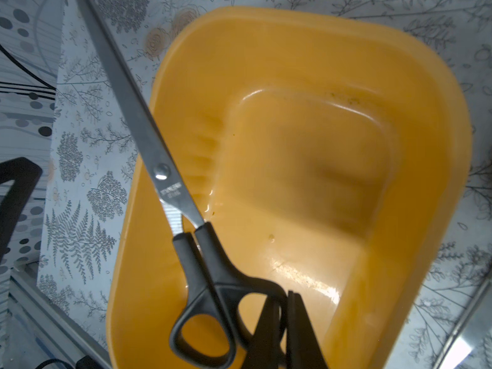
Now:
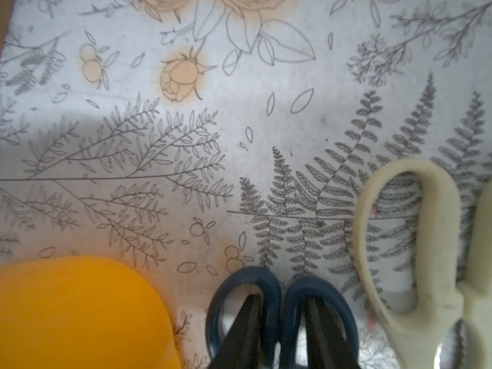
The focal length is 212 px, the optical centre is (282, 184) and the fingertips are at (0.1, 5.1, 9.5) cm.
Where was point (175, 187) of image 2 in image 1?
[471, 18]
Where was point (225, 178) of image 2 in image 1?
out of view
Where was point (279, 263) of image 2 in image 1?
out of view
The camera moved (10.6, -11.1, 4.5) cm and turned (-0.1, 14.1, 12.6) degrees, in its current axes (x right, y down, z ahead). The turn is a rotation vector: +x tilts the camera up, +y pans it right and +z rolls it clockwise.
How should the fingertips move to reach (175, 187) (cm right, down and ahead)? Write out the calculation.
Match in image 1: (471, 18)
Lens distortion: small
Corrected for the turn = (471, 18) rotated by (0.1, -14.1, -12.6) degrees = (361, 14)
Shift in x = 361 - 175 = 186 px
Pixels from centre = 361 - 282 = 79 px
Depth = (focal length * move right - pixels from centre * move ahead) / shift = (212 * 10.6 - 79 * 4.5) / 186 = (2247.2 - 355.5) / 186 = 1891.7 / 186 = 10.2 cm
Right of the camera = (x - centre x) * depth / focal length = (175 - 282) * 10.2 / 212 = -5.1 cm
Down from the camera = (y - centre y) * depth / focal length = (187 - 184) * 10.2 / 212 = 0.1 cm
From the fingertips = (right, down, depth) - fingertips = (-5.1, 0.1, 10.2) - (0.1, 5.1, 9.5) = (-5.2, -5.0, 0.7) cm
Between the fingers? no
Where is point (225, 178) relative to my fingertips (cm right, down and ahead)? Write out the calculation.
Match in image 1: out of view, so can't triangulate
Depth by eye: about 9.6 cm
Right of the camera = (x - centre x) * depth / focal length = (225 - 282) * 9.6 / 212 = -2.6 cm
Down from the camera = (y - centre y) * depth / focal length = (178 - 184) * 9.6 / 212 = -0.3 cm
From the fingertips = (right, down, depth) - fingertips = (-2.6, -0.3, 9.6) - (0.1, 5.1, 9.5) = (-2.7, -5.4, 0.1) cm
Between the fingers? no
